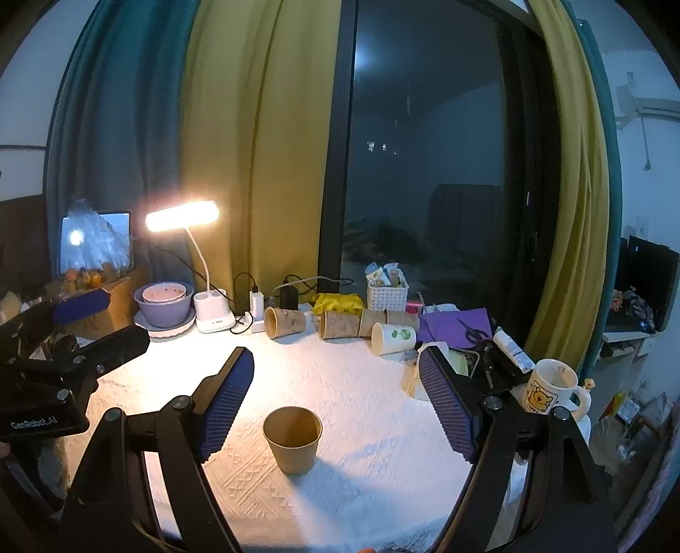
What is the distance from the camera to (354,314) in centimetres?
61.9

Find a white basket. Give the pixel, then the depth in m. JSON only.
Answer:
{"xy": [386, 293], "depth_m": 0.640}

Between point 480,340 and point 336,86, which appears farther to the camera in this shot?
point 336,86

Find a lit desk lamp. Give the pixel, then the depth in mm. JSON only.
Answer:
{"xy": [183, 217], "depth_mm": 435}

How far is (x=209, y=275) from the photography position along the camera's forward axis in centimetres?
61.9

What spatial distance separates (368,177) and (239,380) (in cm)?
71.4

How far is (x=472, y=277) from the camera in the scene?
993 millimetres

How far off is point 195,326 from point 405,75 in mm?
1000

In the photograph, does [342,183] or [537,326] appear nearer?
[342,183]

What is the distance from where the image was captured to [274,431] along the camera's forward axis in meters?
0.280

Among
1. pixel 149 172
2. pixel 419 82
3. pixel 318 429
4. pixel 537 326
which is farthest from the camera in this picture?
pixel 537 326

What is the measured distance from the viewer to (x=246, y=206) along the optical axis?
0.603 m

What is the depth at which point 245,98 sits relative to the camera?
0.486 meters

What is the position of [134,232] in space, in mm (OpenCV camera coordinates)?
(-568, -130, 562)

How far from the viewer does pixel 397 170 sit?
2.425ft

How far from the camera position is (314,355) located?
1.779 ft

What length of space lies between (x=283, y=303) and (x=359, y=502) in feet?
1.643

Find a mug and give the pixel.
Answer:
[550, 385]

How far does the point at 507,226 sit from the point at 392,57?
84.7 cm

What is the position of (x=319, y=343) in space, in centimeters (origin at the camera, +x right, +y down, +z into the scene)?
(-4.0, 15.1, 59.1)
